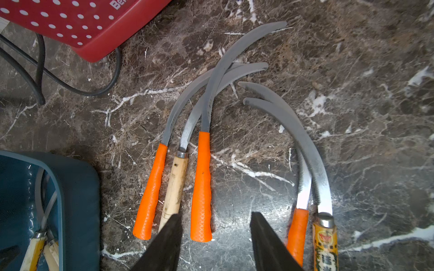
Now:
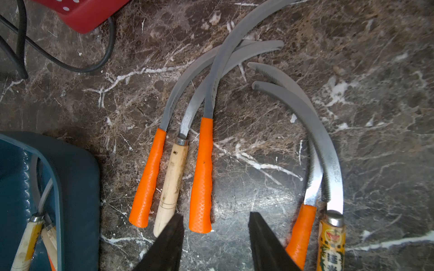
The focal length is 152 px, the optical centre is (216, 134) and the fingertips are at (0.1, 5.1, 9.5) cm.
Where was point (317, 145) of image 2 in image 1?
[303, 152]
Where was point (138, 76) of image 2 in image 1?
[142, 97]
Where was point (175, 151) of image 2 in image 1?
[176, 164]
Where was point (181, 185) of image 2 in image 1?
[182, 196]
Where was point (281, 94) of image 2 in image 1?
[269, 108]
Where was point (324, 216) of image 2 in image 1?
[316, 219]
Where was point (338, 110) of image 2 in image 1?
[320, 119]
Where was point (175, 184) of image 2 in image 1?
[176, 194]
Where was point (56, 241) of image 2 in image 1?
[58, 255]
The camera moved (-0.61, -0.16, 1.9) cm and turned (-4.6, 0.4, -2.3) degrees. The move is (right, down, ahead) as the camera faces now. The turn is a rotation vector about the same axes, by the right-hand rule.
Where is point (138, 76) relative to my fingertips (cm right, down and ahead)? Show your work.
Same point in image 1: (142, 97)
Lens distortion: small
Corrected for the turn = (142, 97) rotated by (4.6, -0.4, 2.3) degrees = (141, 81)
Disparity in y = 81 - 76 = 5 px, too small to triangulate
Depth by eye ≈ 23.0 cm
Right of the camera ≈ -11.8 cm
Down from the camera ≈ -8.2 cm
Offset = (right, down, depth) - fingertips = (-11.8, -8.2, 23.0) - (0.1, 5.1, 9.5) = (-11.9, -13.3, 13.5) cm
Between the fingers? no
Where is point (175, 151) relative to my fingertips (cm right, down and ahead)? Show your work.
Same point in image 1: (176, 164)
Lens distortion: small
Corrected for the turn = (176, 164) rotated by (4.6, -0.4, 2.3) degrees = (174, 150)
Disparity in x = 174 - 175 = -1 px, too small to triangulate
Depth by eye ≈ 20.2 cm
Right of the camera ≈ -5.4 cm
Down from the camera ≈ 2.1 cm
Offset = (right, down, depth) - fingertips = (-5.4, 2.1, 20.2) - (0.1, 5.1, 9.5) = (-5.5, -3.0, 10.7) cm
Between the fingers? no
